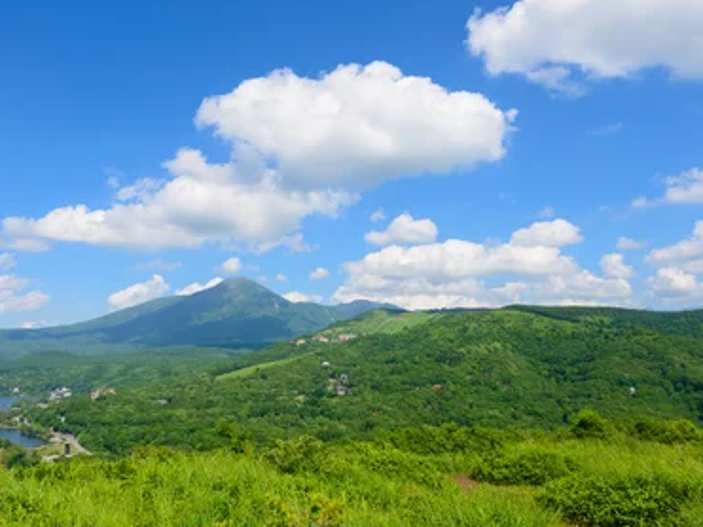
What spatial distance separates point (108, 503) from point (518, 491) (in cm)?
873

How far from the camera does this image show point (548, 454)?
15050mm

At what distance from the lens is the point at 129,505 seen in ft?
31.1

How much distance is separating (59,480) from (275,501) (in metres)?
9.07

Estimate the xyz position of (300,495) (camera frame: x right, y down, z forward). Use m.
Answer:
(-1.03, 4.40, 9.84)

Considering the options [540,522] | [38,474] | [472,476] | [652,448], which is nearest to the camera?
[540,522]

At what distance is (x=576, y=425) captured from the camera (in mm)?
29210

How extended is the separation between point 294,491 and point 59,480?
6.24 metres

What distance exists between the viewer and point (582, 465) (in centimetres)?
1379

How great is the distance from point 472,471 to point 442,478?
10.4 ft

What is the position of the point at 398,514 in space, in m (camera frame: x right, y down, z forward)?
(0.77, 4.36, 9.17)

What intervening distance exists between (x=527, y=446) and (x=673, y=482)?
759 cm

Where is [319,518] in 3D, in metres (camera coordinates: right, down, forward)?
(-0.40, 2.87, 5.88)

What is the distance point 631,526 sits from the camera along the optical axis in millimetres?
9593

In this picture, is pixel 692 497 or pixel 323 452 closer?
pixel 692 497

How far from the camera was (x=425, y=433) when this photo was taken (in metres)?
26.5

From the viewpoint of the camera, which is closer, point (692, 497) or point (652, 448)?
point (692, 497)

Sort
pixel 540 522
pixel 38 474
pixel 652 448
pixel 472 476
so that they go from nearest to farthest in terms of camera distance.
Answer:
pixel 540 522 < pixel 38 474 < pixel 472 476 < pixel 652 448

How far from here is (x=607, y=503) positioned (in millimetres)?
10264

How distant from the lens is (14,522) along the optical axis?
6805 millimetres

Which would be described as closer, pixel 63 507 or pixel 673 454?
pixel 63 507

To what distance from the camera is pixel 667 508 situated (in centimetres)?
963

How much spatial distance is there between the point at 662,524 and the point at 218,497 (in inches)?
296
